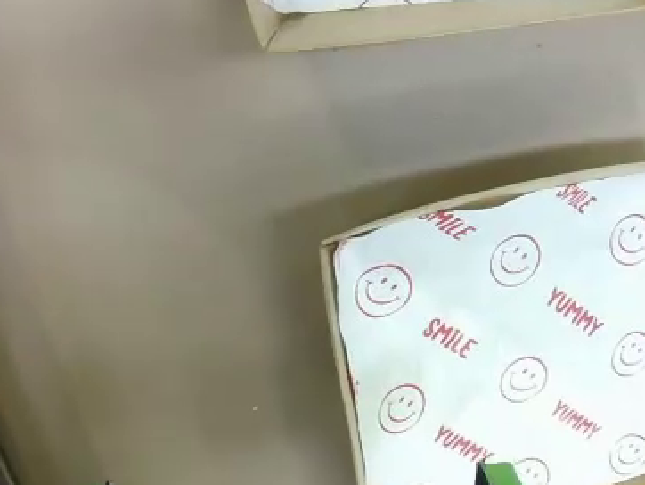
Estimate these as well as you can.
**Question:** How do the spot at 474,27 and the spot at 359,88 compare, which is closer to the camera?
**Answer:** the spot at 474,27

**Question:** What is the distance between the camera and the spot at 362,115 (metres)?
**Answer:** 0.185 metres

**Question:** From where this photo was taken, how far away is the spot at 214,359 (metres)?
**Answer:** 0.199 metres

